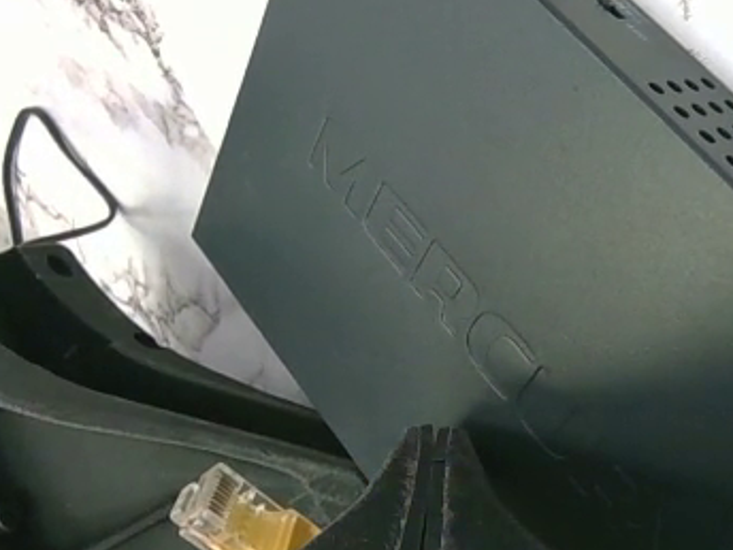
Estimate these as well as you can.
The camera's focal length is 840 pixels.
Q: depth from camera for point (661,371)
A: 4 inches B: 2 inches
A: A
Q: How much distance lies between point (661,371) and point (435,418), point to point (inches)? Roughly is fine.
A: 2 inches
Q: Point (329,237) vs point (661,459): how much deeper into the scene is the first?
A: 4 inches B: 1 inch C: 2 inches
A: C
